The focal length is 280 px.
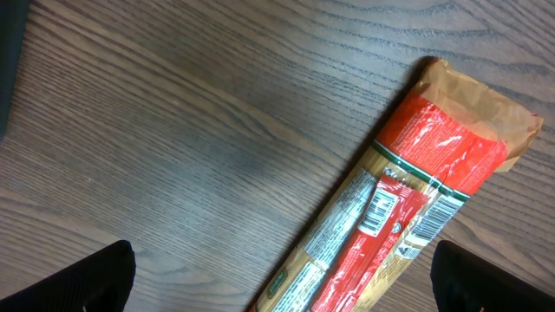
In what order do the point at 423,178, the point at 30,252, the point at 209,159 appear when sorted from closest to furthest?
the point at 423,178, the point at 209,159, the point at 30,252

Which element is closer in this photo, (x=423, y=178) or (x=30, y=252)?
(x=423, y=178)

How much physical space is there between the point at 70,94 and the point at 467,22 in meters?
0.29

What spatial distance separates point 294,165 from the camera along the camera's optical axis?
22.4 centimetres

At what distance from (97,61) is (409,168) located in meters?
0.23

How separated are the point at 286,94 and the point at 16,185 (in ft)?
0.78

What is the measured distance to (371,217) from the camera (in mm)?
194

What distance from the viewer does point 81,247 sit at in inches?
10.02

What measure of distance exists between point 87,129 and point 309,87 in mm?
173

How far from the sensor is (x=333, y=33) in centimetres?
19.1

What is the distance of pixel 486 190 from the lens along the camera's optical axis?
0.23 meters

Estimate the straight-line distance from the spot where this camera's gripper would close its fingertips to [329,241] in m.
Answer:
0.13

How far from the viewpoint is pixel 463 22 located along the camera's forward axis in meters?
0.19

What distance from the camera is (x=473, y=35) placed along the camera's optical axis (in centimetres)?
19.1

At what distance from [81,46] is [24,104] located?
0.07m

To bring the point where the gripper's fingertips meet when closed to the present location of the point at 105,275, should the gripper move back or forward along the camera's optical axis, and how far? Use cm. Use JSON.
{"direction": "back", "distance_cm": 2.2}

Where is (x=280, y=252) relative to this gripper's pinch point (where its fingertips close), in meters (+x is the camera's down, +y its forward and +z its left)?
(0.052, 0.158, -0.002)

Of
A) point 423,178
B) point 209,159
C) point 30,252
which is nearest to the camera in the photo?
point 423,178

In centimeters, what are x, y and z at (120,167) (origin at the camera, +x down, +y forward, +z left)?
(0.8, 22.6, 12.9)

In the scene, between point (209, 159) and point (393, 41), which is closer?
point (393, 41)

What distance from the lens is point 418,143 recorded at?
18.2 centimetres

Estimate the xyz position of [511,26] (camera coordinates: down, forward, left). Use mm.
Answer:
(-89, 189, -157)

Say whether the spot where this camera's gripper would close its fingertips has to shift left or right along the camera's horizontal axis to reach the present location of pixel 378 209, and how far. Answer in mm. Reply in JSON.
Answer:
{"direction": "right", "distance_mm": 68}

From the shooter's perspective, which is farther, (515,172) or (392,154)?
(515,172)

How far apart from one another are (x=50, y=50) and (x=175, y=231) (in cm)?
16.5

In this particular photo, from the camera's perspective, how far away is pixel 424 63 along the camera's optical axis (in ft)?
0.65

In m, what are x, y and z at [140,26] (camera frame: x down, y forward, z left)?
(-0.089, 0.190, 0.094)
